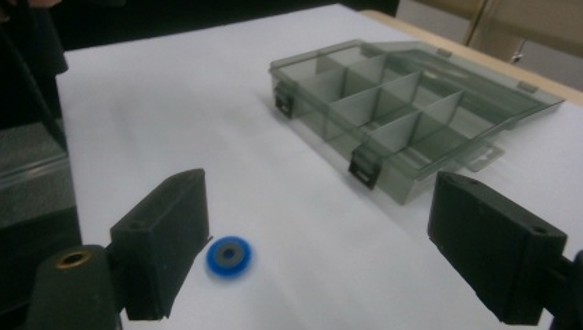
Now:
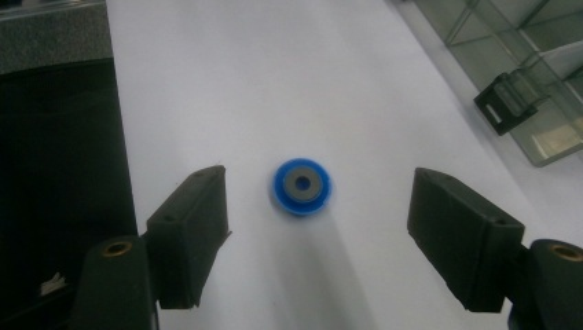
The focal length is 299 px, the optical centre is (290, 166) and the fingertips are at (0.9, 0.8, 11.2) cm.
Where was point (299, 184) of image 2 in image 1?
[226, 254]
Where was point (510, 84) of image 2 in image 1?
[360, 155]
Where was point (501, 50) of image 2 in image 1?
[349, 138]
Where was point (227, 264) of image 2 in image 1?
out of view
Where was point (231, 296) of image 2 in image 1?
out of view
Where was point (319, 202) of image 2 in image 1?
[242, 265]
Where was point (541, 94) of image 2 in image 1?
[377, 156]
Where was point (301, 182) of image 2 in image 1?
[228, 253]
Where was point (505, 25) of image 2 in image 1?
[350, 125]
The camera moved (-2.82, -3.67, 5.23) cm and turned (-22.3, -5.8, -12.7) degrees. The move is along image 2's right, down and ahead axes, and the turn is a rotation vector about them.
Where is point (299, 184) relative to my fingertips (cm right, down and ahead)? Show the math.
Match in image 1: (226, 254)
Lens distortion: small
Corrected for the turn = (226, 254) rotated by (22.3, 5.8, 12.7) degrees = (254, 123)
Disparity in y = 123 − 184 = -61 px
Pixels from centre = 123 − 166 = -43 px
Depth = (focal length × move down − pixels from centre × move ahead) / disparity = (299 × (-3.67) − (-43) × 5.23) / (-61) = (-1097.33 − (-224.89)) / (-61) = -872.44 / (-61) = 14.3 cm
Right of the camera = (x − centre x) × depth / focal length = (299 − 290) × 14.3 / 299 = 0.4 cm
Down from the camera = (y − centre y) × depth / focal length = (184 − 166) × 14.3 / 299 = 0.9 cm
From the fingertips = (right, down, depth) − fingertips = (0.4, 0.9, 14.3) − (0.9, 0.8, 11.2) = (-0.5, 0.1, 3.1) cm
Between the fingers? no
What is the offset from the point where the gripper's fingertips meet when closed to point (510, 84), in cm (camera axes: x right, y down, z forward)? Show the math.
Match in image 1: (360, 155)
Lens distortion: small
Corrected for the turn = (360, 155) rotated by (22.3, 5.8, 12.7) degrees = (415, 51)
Disparity in x = 415 − 510 = -95 px
Pixels from centre = 415 − 290 = 125 px
Depth = (focal length × move right − pixels from centre × move ahead) / disparity = (299 × (-2.82) − 125 × 5.23) / (-95) = (-843.18 − 653.75) / (-95) = -1496.93 / (-95) = 15.8 cm
Right of the camera ≈ 11.8 cm
Down from the camera ≈ -4.4 cm
From the fingertips = (right, down, depth) − fingertips = (11.8, -4.4, 15.8) − (0.9, 0.8, 11.2) = (10.9, -5.2, 4.6) cm
Between the fingers? no
